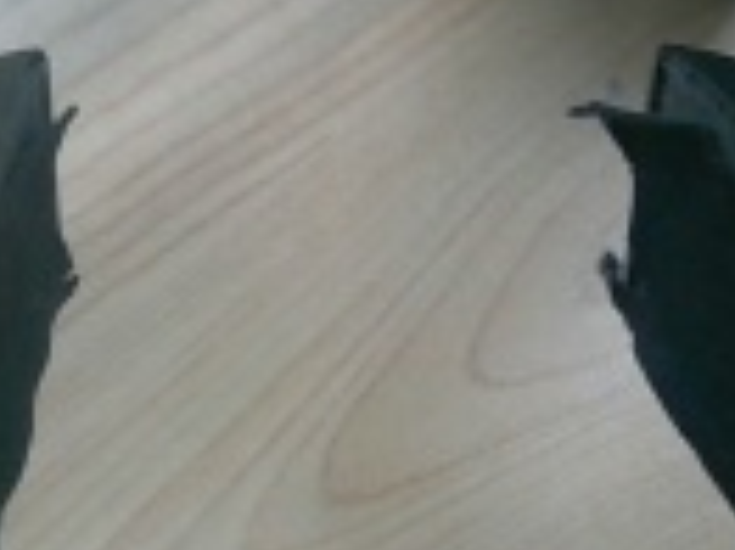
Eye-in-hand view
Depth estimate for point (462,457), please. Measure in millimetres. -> It's about 196 millimetres away.
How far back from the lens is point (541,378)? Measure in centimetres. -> Approximately 19.7 centimetres.
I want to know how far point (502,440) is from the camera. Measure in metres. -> 0.196 metres.
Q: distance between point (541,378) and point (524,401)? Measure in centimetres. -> approx 0.4 centimetres
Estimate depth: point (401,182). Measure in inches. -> Its depth is about 7.7 inches.
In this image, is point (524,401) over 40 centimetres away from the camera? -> no
